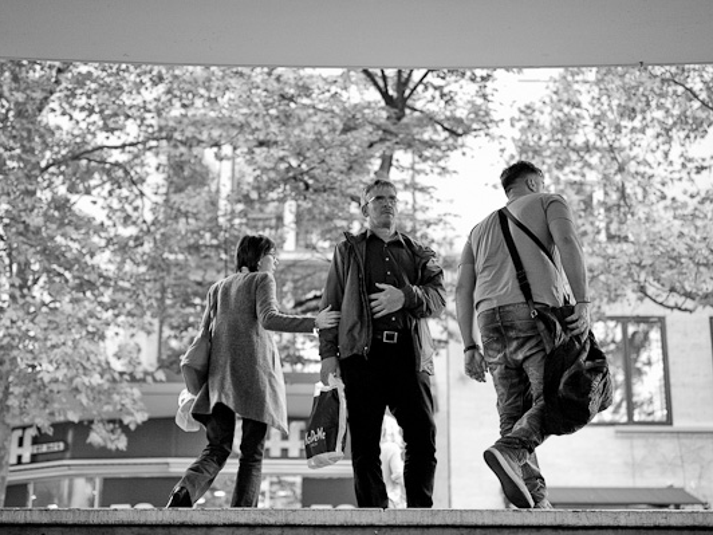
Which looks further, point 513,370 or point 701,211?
point 701,211

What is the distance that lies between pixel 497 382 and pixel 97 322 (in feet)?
35.6

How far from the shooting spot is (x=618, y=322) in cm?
2332

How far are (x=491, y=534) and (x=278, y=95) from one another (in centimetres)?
1320

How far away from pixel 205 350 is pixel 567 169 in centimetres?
1246

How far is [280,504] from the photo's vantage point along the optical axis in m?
23.6

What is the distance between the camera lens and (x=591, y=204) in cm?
1850

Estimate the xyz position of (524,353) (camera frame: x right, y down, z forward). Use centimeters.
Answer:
(94, 48, 606)

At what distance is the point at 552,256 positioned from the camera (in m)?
6.30

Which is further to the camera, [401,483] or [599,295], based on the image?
[599,295]

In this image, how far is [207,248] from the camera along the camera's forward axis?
16946 mm

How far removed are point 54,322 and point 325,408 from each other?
10.0 meters

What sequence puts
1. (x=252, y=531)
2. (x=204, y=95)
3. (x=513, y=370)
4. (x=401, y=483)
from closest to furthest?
(x=252, y=531)
(x=513, y=370)
(x=401, y=483)
(x=204, y=95)

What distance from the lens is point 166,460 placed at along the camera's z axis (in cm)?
2215

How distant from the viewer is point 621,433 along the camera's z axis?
915 inches

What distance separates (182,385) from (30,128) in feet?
21.5

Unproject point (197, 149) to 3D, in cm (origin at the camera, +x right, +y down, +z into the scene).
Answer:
(-251, -186, 1723)

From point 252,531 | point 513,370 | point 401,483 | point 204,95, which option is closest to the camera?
point 252,531

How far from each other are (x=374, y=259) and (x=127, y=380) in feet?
37.1

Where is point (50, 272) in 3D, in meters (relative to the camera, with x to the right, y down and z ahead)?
(-4.56, 0.08, 16.27)

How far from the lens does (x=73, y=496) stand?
23366mm

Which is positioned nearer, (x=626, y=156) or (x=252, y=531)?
(x=252, y=531)

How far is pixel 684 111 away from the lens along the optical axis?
61.0 feet
